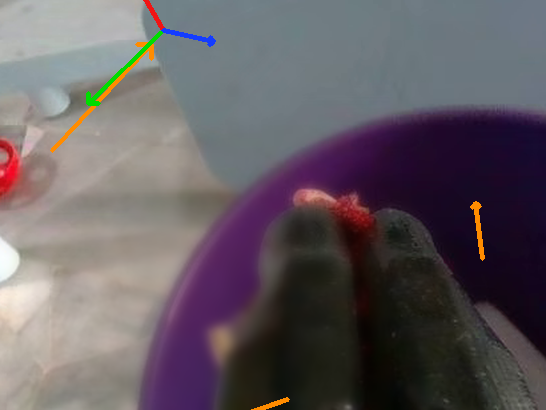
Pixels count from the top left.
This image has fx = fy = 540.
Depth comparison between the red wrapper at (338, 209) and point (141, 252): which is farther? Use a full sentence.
Of the two, the red wrapper at (338, 209) and point (141, 252), the farther is point (141, 252).

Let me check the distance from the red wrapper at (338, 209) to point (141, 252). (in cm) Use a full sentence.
The distance from the red wrapper at (338, 209) to point (141, 252) is 97.4 cm.

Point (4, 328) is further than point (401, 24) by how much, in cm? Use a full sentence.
Point (4, 328) is more remote from the camera than point (401, 24) by 65.4 cm.

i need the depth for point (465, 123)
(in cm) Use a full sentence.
Point (465, 123) has a depth from the camera of 28.8 cm.

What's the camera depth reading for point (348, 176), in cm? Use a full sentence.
In this image, the depth of point (348, 176) is roughly 30.5 cm.

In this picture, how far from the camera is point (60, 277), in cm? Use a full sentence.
The distance between the lens and point (60, 277) is 103.5 cm.

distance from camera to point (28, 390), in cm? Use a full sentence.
The camera is separated from point (28, 390) by 92.1 cm.

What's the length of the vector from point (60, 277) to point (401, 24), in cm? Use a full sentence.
Measured in 3D, the distance from point (60, 277) to point (401, 24) is 87.7 cm.

